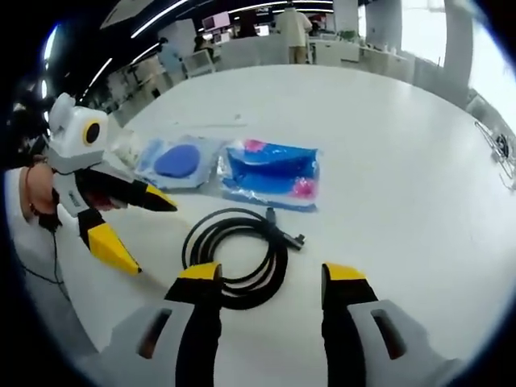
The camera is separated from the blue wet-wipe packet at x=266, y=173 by 9.0 inches.
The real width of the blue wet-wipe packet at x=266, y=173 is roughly 5.4 inches.
